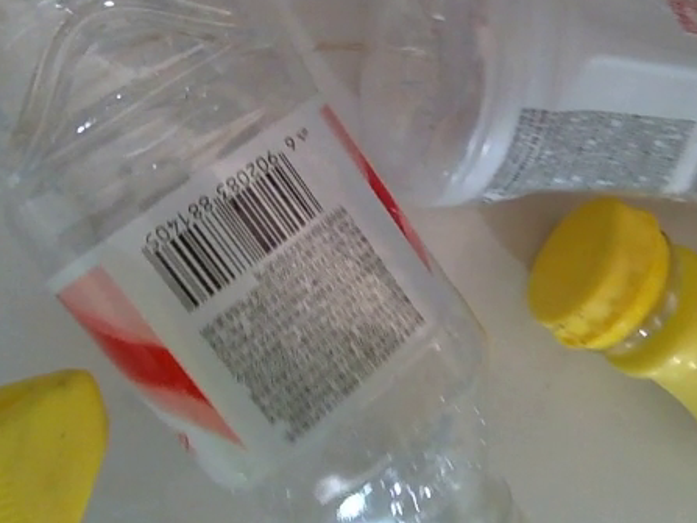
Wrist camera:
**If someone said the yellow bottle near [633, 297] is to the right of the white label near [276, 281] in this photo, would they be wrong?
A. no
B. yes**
A. no

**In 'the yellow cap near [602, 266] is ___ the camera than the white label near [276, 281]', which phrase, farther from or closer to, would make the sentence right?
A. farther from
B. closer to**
A. farther from

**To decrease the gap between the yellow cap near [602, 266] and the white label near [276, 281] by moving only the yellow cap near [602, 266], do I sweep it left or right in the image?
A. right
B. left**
B. left

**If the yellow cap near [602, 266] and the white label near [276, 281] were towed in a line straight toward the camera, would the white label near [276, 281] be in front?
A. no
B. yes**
B. yes

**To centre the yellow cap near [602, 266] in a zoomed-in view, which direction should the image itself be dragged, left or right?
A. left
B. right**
A. left

